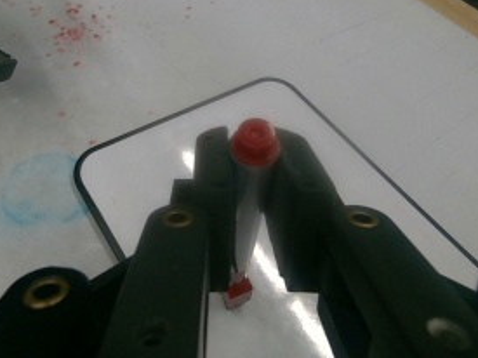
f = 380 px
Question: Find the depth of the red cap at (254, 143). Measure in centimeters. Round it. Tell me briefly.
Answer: The camera is 9 cm from the red cap at (254, 143).

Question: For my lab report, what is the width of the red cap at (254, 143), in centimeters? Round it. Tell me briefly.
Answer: It measures about 1 cm.

